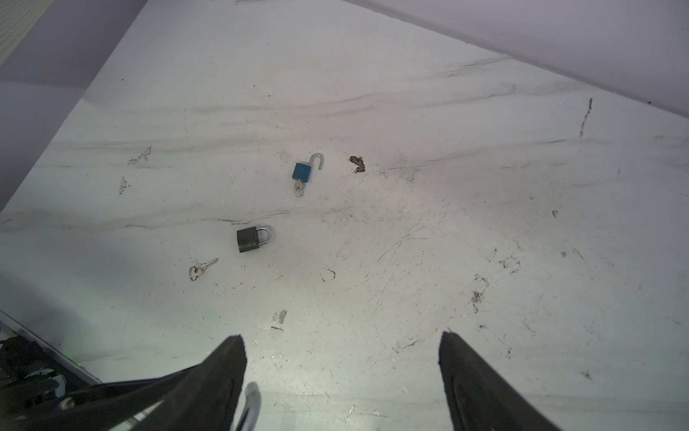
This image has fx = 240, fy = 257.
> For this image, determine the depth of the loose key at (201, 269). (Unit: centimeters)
37.0
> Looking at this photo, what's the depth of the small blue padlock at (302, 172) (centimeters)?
38.5
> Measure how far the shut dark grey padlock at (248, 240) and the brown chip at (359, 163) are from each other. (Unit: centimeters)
20.4
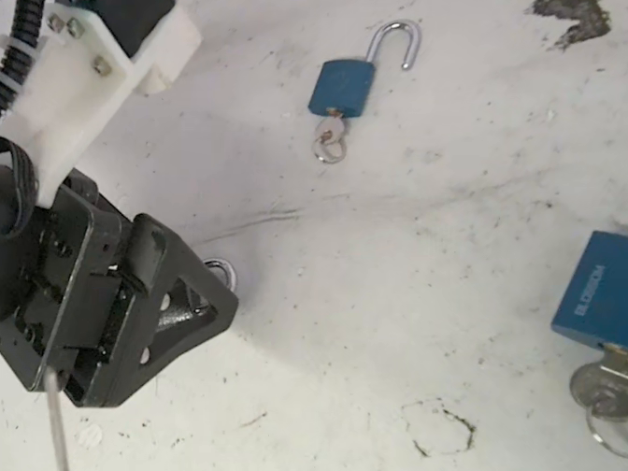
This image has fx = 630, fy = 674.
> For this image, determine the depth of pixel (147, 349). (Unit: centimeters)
24.8
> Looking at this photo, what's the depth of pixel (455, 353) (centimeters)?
27.5
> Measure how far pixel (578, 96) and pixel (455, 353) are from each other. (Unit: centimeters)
10.7
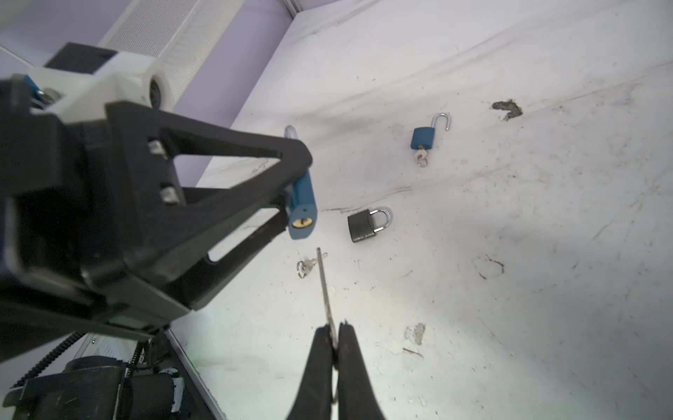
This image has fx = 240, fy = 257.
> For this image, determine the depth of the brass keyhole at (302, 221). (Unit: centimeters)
12.4
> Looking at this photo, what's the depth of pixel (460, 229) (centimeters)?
23.8
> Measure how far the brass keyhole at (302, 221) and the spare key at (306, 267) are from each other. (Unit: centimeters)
19.4
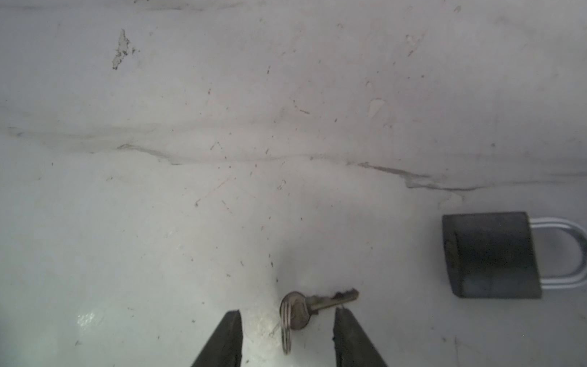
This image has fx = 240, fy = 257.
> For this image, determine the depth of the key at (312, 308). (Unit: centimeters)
12.1
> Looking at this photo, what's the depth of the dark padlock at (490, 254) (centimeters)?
10.0
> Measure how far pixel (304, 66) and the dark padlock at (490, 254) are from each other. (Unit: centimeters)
12.1
